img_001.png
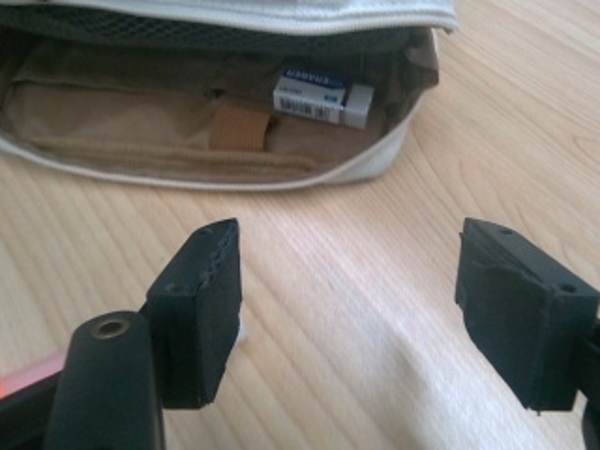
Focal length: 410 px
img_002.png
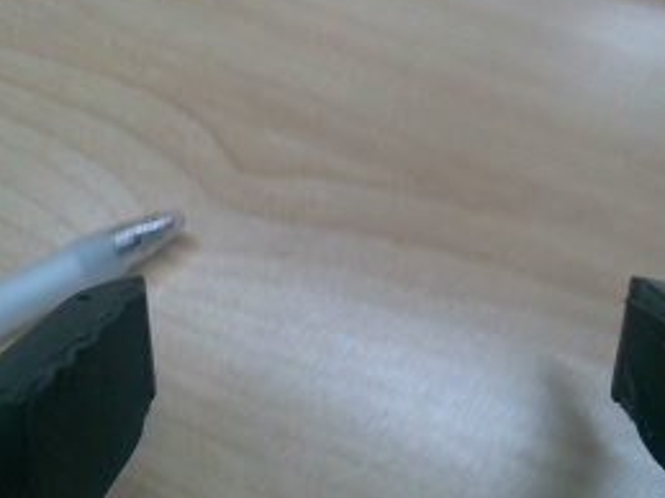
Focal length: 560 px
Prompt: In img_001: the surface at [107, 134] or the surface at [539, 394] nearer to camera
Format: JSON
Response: {"value": "surface at [539, 394]"}

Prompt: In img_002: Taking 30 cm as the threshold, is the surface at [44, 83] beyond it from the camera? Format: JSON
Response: {"value": false}

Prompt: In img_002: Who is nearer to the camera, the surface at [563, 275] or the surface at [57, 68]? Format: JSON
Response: {"value": "surface at [563, 275]"}

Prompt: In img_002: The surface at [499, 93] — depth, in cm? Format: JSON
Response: {"value_cm": 15.1}

